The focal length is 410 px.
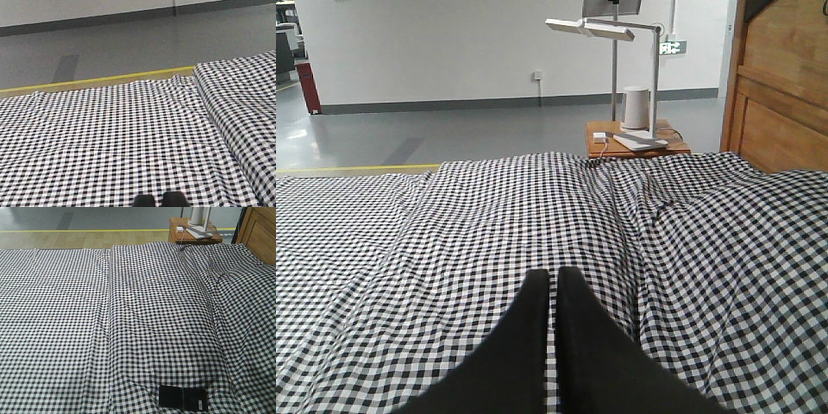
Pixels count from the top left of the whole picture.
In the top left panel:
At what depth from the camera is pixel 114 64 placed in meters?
3.322

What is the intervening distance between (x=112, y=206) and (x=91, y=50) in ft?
9.883

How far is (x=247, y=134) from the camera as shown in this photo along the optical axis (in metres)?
0.917

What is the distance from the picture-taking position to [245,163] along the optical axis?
33.71 inches

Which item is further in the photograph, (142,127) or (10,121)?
(10,121)

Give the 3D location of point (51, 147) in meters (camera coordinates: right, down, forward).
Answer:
(-0.234, 0.121, 1.115)

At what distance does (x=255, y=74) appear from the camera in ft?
4.033

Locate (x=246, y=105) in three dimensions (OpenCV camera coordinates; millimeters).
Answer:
(287, 5, 1062)

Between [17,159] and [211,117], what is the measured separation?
1.753 ft

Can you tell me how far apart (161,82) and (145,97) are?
0.131 meters

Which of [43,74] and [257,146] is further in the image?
[43,74]

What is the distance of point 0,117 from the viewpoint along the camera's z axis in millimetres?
1363

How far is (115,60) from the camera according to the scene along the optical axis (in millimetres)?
3413

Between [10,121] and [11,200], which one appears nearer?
[11,200]

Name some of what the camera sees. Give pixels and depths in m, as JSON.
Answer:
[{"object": "grey floor", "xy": [95, 47], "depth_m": 3.824}]

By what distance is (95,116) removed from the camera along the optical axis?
4.151ft

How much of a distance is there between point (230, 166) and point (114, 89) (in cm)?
65.1

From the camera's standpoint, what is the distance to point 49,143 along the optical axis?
1.138 meters
